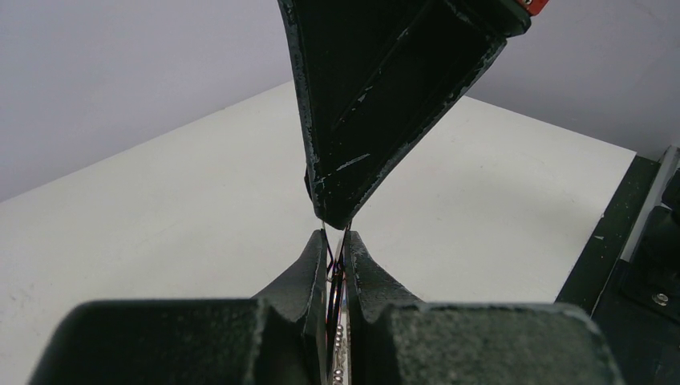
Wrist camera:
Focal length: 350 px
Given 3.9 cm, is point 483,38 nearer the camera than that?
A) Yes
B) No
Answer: B)
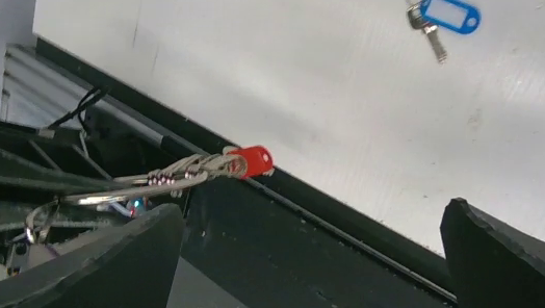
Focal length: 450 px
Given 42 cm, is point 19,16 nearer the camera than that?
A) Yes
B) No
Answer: B)
